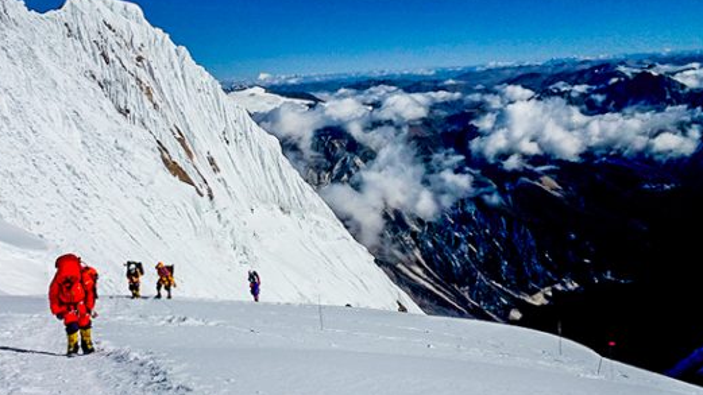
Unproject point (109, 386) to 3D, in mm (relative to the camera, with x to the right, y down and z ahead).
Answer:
(-4021, 3148, 9594)

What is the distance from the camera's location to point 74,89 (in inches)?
2870

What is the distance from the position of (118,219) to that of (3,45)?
22.3 metres

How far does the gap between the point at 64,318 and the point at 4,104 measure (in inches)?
1892

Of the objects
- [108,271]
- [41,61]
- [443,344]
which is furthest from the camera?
[41,61]

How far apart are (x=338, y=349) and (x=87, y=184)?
50931 millimetres

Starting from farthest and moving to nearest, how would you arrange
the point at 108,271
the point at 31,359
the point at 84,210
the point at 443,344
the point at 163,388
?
the point at 84,210
the point at 108,271
the point at 443,344
the point at 31,359
the point at 163,388

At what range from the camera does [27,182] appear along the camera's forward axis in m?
47.4

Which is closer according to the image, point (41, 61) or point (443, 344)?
point (443, 344)

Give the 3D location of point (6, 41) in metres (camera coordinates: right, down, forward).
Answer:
(-36.95, -16.74, 60.11)

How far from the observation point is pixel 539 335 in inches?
1028

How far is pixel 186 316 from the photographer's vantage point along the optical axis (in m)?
18.7

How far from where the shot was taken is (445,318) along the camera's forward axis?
86.1 ft

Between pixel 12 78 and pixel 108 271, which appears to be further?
pixel 12 78

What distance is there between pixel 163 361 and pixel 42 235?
39.0m

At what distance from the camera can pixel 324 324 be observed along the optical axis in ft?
64.4

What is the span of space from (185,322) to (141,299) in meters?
7.48

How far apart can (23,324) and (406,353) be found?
33.2 feet

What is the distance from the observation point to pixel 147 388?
30.7 feet

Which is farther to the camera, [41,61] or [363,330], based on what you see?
[41,61]

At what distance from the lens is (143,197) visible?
2703 inches

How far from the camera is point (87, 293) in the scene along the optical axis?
42.9 ft

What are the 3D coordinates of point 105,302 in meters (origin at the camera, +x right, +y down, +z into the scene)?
(-9.58, 4.12, 22.42)
